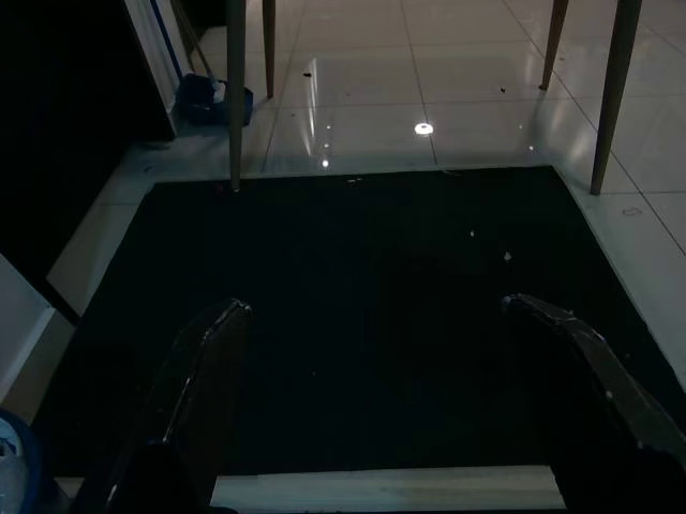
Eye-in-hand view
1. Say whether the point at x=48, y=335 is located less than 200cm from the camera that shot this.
yep
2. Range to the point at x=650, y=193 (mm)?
Its depth is about 1256mm.
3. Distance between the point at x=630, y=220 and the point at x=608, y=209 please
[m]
Approximately 0.062m.
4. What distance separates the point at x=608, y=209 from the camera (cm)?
122.2cm, roughly.
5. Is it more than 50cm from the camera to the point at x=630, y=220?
yep
